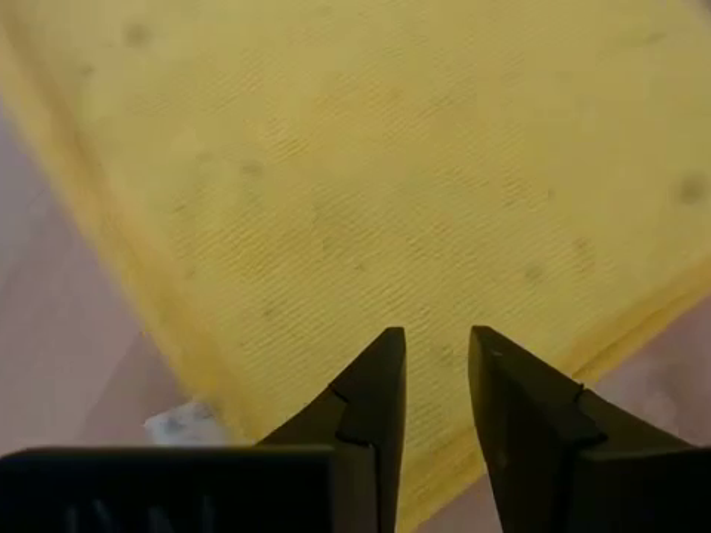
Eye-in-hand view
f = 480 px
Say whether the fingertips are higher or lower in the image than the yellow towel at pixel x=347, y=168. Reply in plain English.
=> The fingertips are lower in the image.
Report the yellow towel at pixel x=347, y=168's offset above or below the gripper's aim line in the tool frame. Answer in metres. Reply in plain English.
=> In the tool frame, the vertical correction needed to align with the yellow towel at pixel x=347, y=168 is 0.034m up.
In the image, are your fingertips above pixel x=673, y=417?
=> Yes.
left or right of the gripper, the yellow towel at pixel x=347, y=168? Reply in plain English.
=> The side of the gripper that the yellow towel at pixel x=347, y=168 is on is the left.
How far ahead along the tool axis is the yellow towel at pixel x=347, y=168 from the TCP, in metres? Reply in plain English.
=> Measured along the approach axis, the fingertips are short of the yellow towel at pixel x=347, y=168 by 0.057m.
